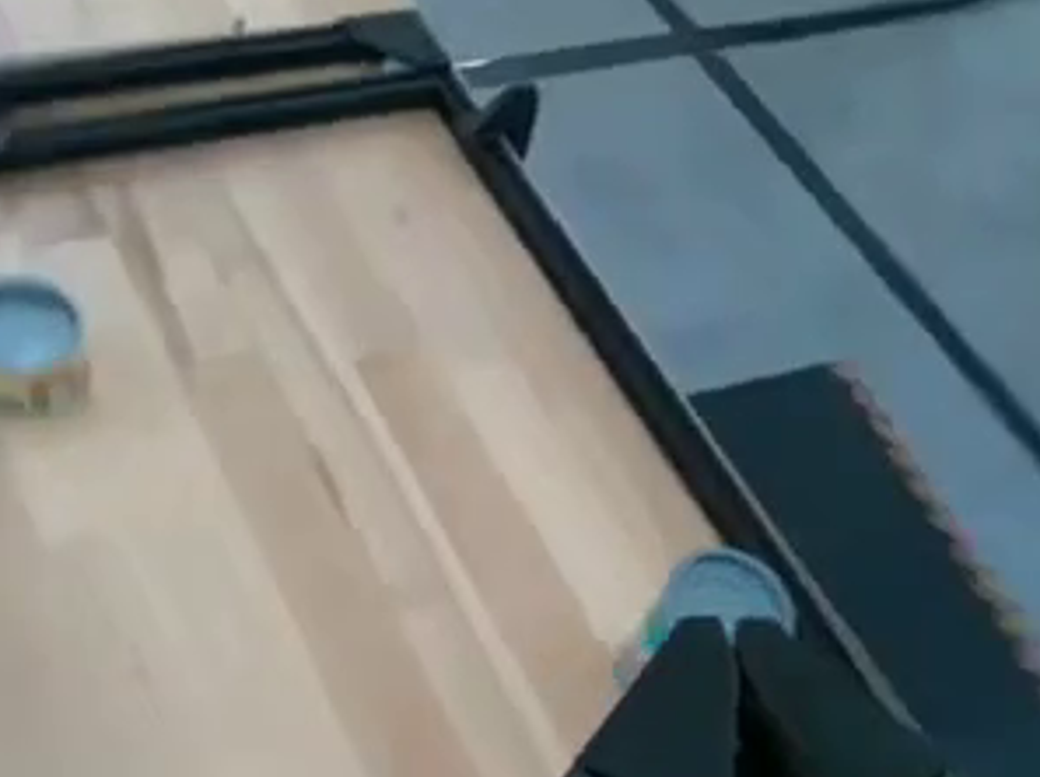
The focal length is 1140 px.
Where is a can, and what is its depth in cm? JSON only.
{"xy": [19, 323], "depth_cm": 57.8}
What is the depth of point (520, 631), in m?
0.597
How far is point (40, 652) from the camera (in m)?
0.522
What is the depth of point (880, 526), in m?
1.826
